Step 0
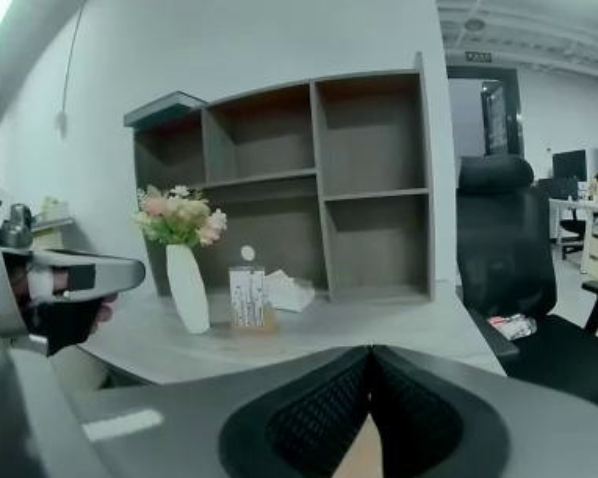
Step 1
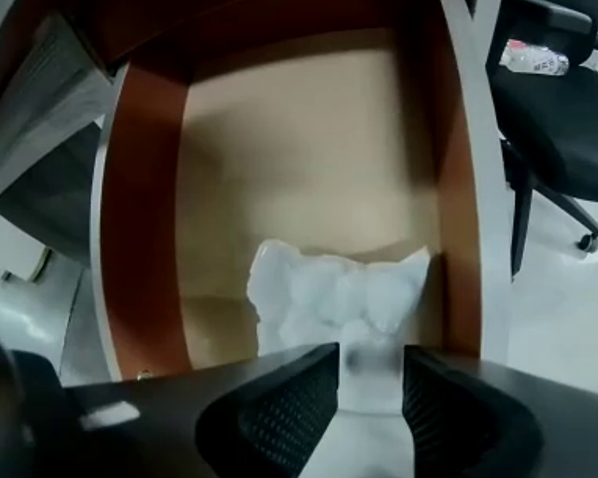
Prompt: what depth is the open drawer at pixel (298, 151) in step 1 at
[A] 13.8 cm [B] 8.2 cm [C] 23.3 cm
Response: A

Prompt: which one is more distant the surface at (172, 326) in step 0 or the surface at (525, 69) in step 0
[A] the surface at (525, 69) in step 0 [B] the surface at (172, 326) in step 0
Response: A

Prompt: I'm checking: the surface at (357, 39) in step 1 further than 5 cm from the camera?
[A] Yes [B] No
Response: A

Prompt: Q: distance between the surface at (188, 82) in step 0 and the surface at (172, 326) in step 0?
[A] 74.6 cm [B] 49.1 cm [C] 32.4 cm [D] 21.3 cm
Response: A

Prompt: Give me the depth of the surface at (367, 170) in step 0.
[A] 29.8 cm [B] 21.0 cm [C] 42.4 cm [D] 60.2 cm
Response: D

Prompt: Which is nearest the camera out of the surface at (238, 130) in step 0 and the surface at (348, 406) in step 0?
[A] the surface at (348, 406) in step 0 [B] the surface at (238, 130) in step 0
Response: A

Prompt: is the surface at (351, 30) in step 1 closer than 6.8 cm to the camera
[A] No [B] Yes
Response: A

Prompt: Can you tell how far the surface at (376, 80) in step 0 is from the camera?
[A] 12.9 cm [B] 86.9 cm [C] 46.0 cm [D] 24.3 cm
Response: C

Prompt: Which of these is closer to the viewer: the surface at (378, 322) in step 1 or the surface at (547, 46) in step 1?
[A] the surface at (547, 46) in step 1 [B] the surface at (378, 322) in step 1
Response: B

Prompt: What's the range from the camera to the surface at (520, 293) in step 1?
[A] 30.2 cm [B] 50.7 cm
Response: B

